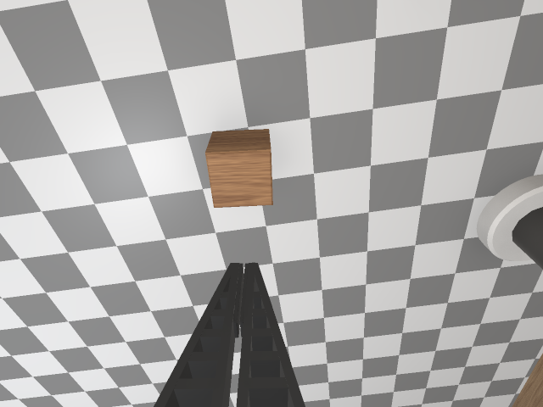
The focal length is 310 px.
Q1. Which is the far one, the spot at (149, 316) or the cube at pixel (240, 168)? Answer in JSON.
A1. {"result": "spot at (149, 316)"}

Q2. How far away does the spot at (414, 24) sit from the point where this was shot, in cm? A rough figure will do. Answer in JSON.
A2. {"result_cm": 21}

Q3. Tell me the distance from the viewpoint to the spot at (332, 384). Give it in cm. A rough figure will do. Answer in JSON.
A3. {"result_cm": 46}

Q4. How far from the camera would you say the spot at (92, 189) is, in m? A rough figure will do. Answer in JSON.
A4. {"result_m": 0.27}

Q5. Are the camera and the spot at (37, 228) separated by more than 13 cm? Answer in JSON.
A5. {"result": true}

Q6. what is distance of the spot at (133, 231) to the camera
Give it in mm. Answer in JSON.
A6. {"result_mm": 297}

